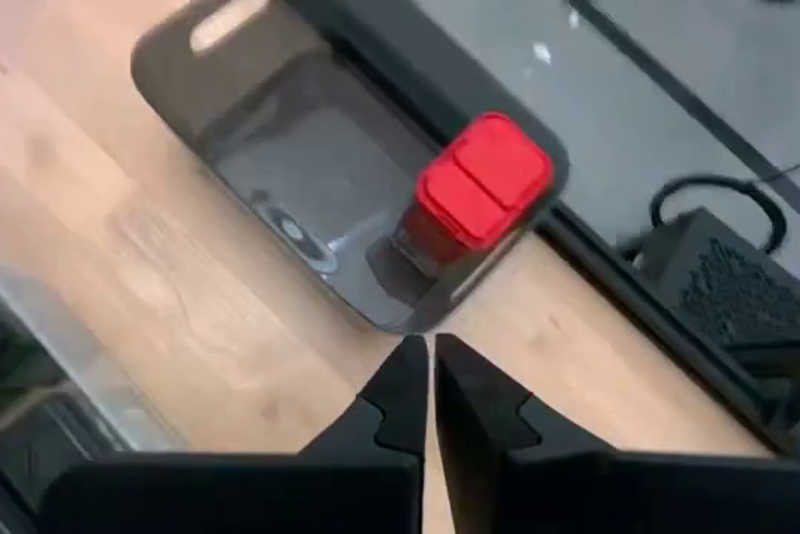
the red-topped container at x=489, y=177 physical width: 4.9 cm
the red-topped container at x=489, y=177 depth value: 23.5 cm
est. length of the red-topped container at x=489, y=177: 9.5 cm
